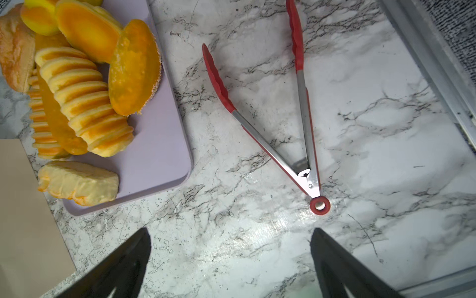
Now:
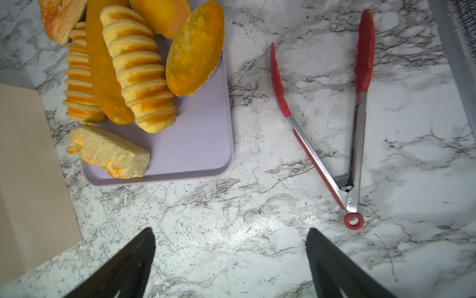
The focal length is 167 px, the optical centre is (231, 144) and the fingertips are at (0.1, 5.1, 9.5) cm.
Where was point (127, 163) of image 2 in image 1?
[89, 190]
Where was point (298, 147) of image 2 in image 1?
[252, 141]
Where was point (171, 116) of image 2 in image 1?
[126, 136]
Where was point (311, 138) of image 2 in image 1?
[263, 129]
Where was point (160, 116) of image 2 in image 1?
[110, 139]
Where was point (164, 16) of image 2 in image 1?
[101, 44]
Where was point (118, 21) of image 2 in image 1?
[51, 61]
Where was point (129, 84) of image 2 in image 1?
[73, 116]
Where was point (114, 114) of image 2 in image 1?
[69, 146]
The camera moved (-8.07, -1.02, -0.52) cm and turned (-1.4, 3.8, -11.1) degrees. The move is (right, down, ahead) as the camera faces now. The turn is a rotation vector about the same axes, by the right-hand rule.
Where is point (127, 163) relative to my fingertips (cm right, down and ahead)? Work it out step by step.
Same point in image 1: (89, 190)
Lens distortion: small
With the camera's turn undone = (89, 190) rotated by (1.4, -3.8, 11.1) degrees = (63, 158)
Shift in x = 63 − 127 = -64 px
Pixels from centre = 63 − 231 = -168 px
Depth = (focal length × move right − pixels from centre × move ahead) / shift = (167 × (-8.07) − (-168) × (-0.52)) / (-64) = (-1347.69 − 87.36) / (-64) = -1435.05 / (-64) = 22.4 cm
Right of the camera ≈ -14.0 cm
Down from the camera ≈ 2.3 cm
From the fingertips = (right, down, depth) − fingertips = (-14.0, 2.3, 22.4) − (0.1, 5.1, 9.5) = (-14.1, -2.8, 12.9) cm
Between the fingers? no
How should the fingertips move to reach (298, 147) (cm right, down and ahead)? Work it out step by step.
Same point in image 1: (252, 141)
Lens distortion: small
With the camera's turn undone = (252, 141) rotated by (1.4, -3.8, 11.1) degrees = (241, 140)
Shift in x = 241 − 298 = -57 px
Pixels from centre = 241 − 231 = 10 px
Depth = (focal length × move right − pixels from centre × move ahead) / shift = (167 × (-8.07) − 10 × (-0.52)) / (-57) = (-1347.69 − (-5.2)) / (-57) = -1342.49 / (-57) = 23.6 cm
Right of the camera = (x − centre x) × depth / focal length = (298 − 231) × 23.6 / 167 = 9.5 cm
Down from the camera = (y − centre y) × depth / focal length = (147 − 144) × 23.6 / 167 = 0.4 cm
From the fingertips = (right, down, depth) − fingertips = (9.5, 0.4, 23.6) − (0.1, 5.1, 9.5) = (9.4, -4.7, 14.1) cm
Between the fingers? no
